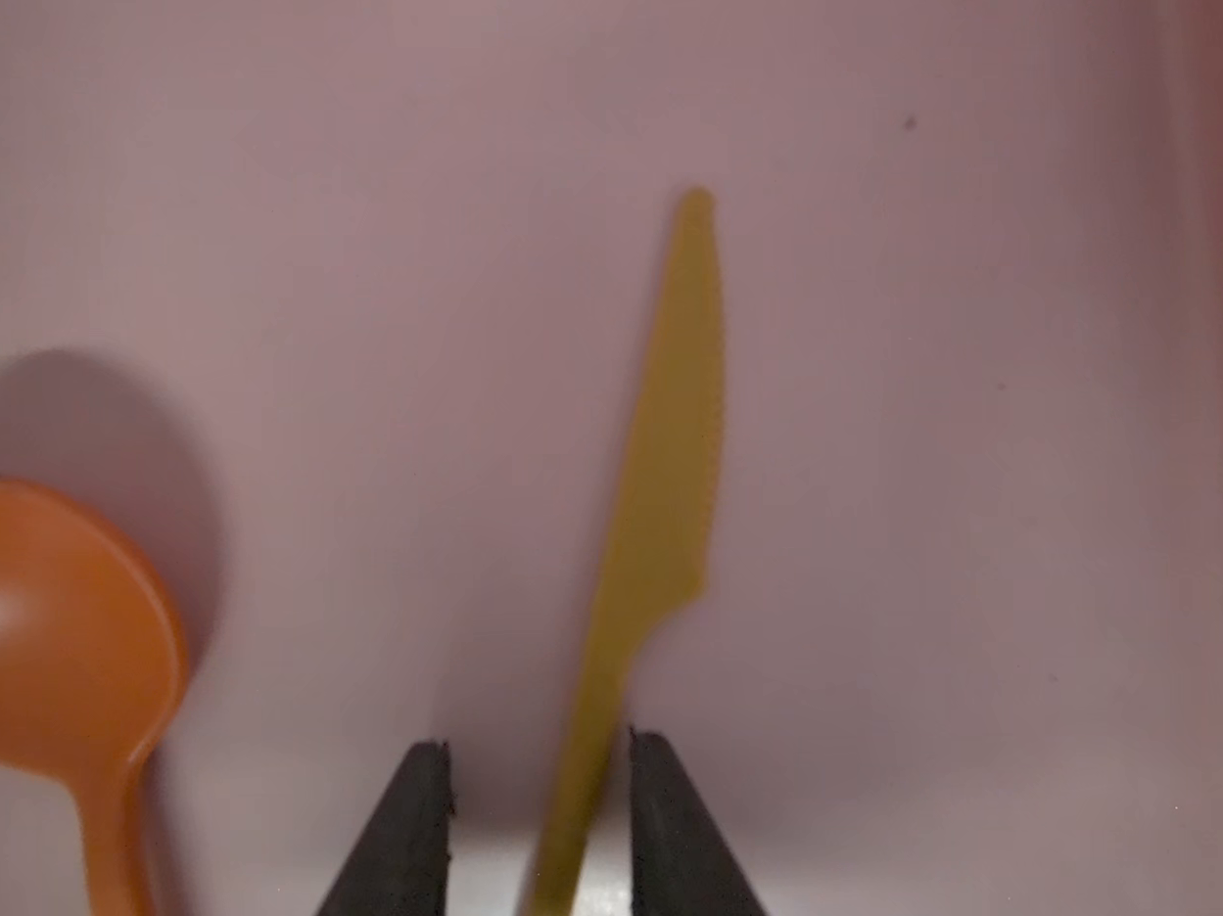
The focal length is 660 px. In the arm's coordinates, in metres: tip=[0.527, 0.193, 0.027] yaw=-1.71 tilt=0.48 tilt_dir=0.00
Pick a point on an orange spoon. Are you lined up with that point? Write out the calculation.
Orange spoon: pixel (11, 608)
Spot straight below the gripper: (524, 773)
Error right in the image ≈ -0.068 m
Error up in the image ≈ 0.024 m
Image right, in the arm's axes = (cos(yaw), sin(yaw)) = (cos(-1.71), sin(-1.71)) = (-0.139, -0.990)
Image up, in the arm's axes = (-sin(yaw), cos(yaw)) = (0.990, -0.139)
Move = error right × image right + error up × image up = -0.068 × (-0.139, -0.990) + 0.024 × (0.990, -0.139) = (0.033, 0.064) m
New position = tip + move = (0.527, 0.193) + (0.033, 0.064) = (0.560, 0.257) m
Distance to move = √(0.033² + 0.064²) = 0.072 m
Lined up (within 0.02 m)? 0.072 ≥ 0.02, so no
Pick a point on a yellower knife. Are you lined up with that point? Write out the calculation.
Yellower knife: pixel (651, 579)
Spot straight below the gripper: (524, 773)
Error right in the image ≈ 0.018 m
Error up in the image ≈ 0.027 m
Image right, in the arm's axes = (cos(yaw), sin(yaw)) = (cos(-1.71), sin(-1.71)) = (-0.139, -0.990)
Image up, in the arm's axes = (-sin(yaw), cos(yaw)) = (0.990, -0.139)
Move = error right × image right + error up × image up = 0.018 × (-0.139, -0.990) + 0.027 × (0.990, -0.139) = (0.024, -0.022) m
New position = tip + move = (0.527, 0.193) + (0.024, -0.022) = (0.551, 0.171) m
Distance to move = √(0.024² + (-0.022)²) = 0.033 m
Lined up (within 0.02 m)? 0.033 ≥ 0.02, so no
